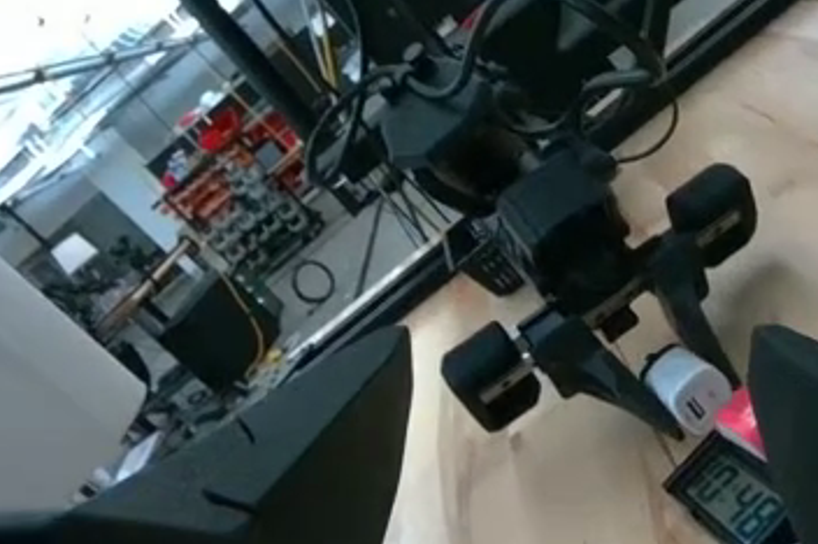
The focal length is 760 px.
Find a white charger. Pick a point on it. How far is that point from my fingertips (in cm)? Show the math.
Where the fingertips would meet: pixel (585, 353), depth ≈ 11.0 cm
White charger: pixel (691, 389), depth ≈ 33.6 cm
Forward = object depth − fingertip depth = 33.6 − 11.0 = 22.6 cm
Right of the fingertips ≈ 6.9 cm
Down from the fingertips ≈ 5.6 cm
Distance = √(forward² + right² + down²) = √(22.6² + 6.9² + 5.6²) = 24.3 cm
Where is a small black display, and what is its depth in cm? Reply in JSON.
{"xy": [719, 482], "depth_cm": 30.4}
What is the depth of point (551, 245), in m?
0.375
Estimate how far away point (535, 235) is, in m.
0.370
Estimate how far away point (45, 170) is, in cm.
378.8
